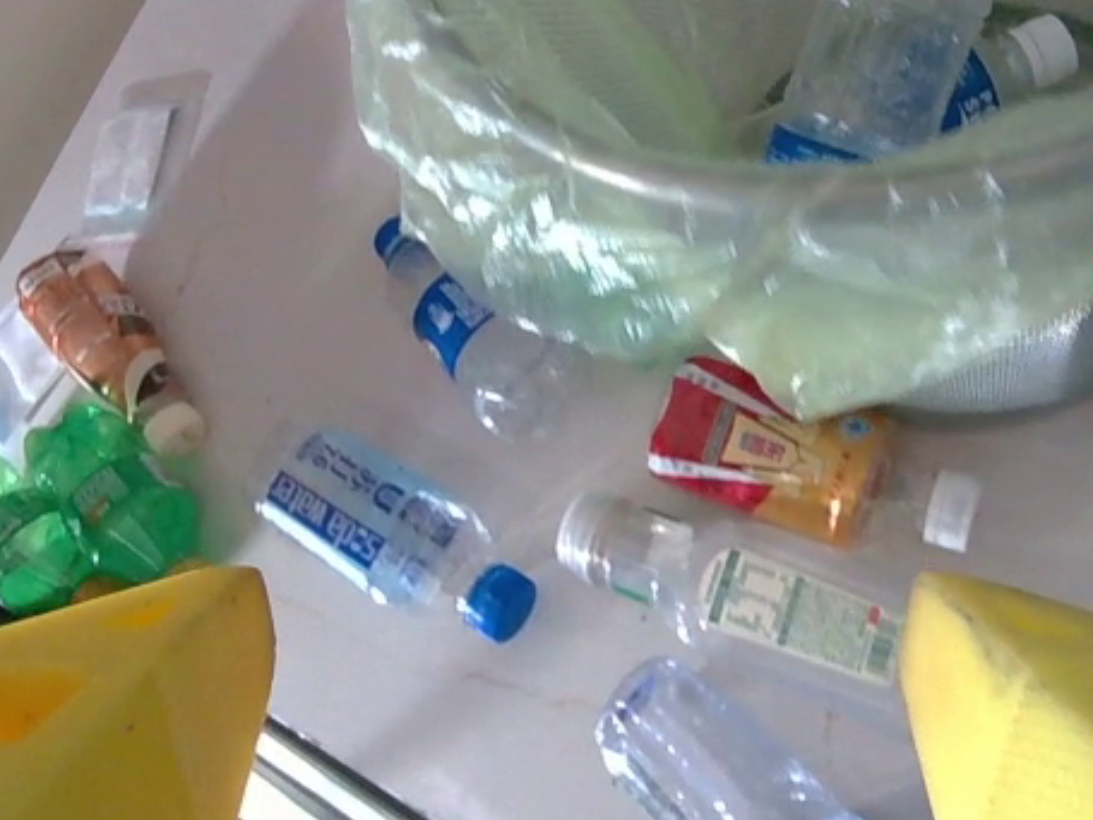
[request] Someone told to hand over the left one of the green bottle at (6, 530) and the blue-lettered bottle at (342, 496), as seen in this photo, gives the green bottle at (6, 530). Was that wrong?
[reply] No
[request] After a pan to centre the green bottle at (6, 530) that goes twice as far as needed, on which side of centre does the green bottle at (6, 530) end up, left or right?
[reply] Right
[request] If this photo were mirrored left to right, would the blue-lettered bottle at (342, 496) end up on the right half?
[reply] Yes
